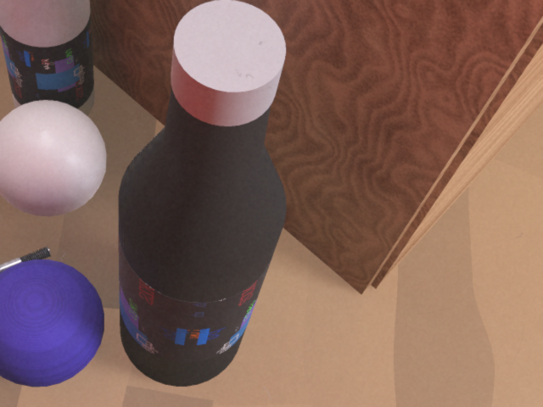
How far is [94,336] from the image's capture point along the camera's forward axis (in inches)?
15.66

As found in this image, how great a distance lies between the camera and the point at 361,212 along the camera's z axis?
0.411m

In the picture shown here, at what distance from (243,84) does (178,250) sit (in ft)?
0.275

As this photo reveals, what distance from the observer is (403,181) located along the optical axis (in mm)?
372

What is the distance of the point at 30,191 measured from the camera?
0.422m

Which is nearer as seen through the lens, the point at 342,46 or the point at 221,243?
the point at 221,243

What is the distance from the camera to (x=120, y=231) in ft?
1.075

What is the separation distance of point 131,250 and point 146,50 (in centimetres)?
16.2

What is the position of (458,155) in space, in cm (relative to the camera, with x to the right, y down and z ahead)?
(7.2, -1.8, 34.9)

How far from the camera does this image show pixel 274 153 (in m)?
0.431

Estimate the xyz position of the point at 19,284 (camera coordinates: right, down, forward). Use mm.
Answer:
(-107, 34, 387)

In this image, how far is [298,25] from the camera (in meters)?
0.350

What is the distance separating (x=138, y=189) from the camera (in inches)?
11.91

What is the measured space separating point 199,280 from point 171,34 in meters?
0.154

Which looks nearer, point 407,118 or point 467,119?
point 467,119

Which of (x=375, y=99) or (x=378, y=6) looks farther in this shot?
(x=375, y=99)

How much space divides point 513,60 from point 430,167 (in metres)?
0.076
